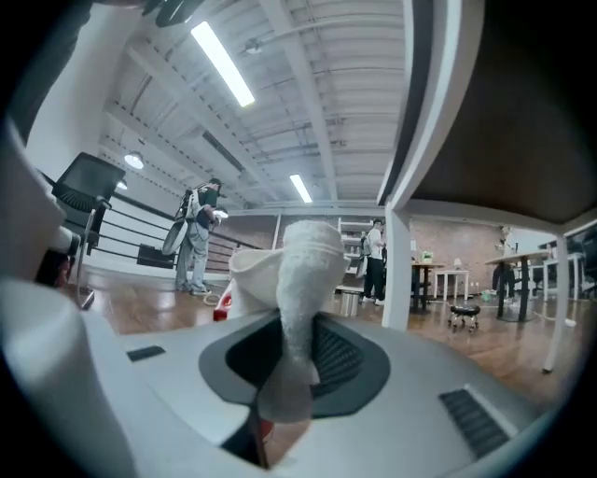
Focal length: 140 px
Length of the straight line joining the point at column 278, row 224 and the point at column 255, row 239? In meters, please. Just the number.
1.05
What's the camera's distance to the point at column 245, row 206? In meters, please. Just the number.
5.65
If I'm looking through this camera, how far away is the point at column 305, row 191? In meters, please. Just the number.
3.47
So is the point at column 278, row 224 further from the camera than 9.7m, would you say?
No.
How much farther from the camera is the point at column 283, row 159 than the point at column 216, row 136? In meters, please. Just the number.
1.00
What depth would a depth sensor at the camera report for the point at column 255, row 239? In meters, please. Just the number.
5.13
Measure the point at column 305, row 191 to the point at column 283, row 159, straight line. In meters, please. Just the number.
0.99
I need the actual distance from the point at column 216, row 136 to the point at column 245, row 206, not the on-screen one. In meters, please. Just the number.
3.57
